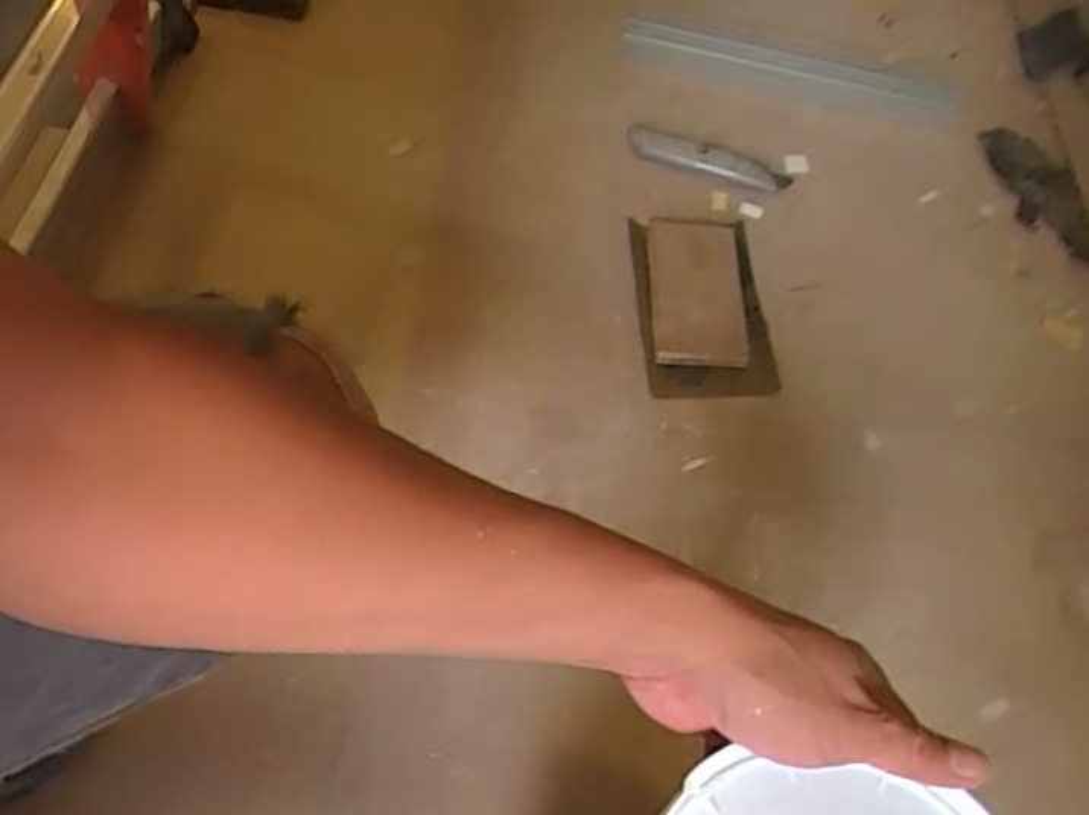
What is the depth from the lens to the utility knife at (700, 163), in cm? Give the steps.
Opposite edges: (627, 135), (791, 183)
Physical size across the line of sight ≈ 16.3 cm
Size in the image = √((791 - 627)² + (183 - 135)²) = 171 px
Focal length ≈ 880 px
Depth = focal length × physical size / size in the image = 880 × 16.3 / 171 = 83.9 cm
